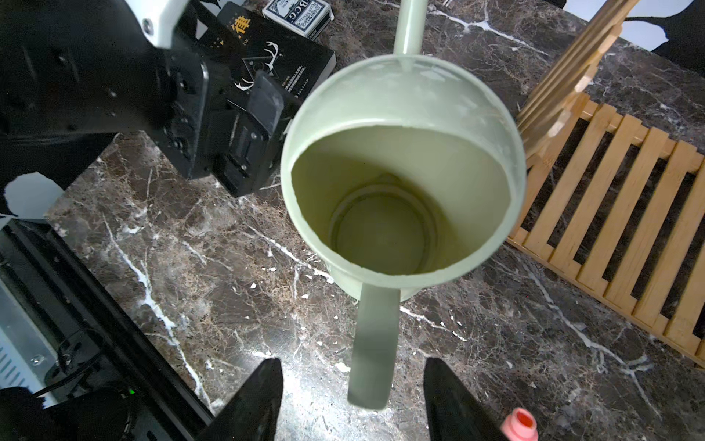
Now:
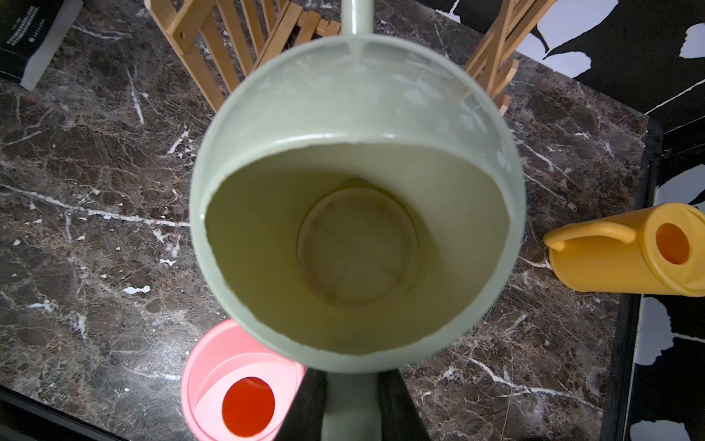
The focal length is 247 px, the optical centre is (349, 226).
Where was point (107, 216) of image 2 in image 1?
[331, 279]
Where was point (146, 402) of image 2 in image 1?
out of view
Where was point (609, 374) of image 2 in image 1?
out of view
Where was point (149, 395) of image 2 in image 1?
out of view
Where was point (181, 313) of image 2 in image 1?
[390, 412]
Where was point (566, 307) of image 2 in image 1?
out of view
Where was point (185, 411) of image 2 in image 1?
out of view
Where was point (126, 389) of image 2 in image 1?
out of view
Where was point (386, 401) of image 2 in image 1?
on the gripper
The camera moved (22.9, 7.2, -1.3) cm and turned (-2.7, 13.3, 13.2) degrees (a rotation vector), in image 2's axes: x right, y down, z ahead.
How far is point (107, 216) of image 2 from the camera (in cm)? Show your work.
Match in image 1: (331, 279)
Lens distortion: small
Without the rotation = (331, 279) rotated by (2.7, -13.3, -13.2) degrees = (284, 278)
Disparity in x = 284 - 107 = 177 px
Pixels from centre = 284 - 349 = -65 px
Depth = (focal length · move right - pixels from centre · move ahead) / disparity = (247 · 22.9 - (-65) · (-1.3)) / 177 = (5656.3 - 84.5) / 177 = 5571.8 / 177 = 31.5 cm
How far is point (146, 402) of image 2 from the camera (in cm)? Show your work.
Match in image 1: out of view, so can't triangulate
Estimated depth ≈ 28.7 cm
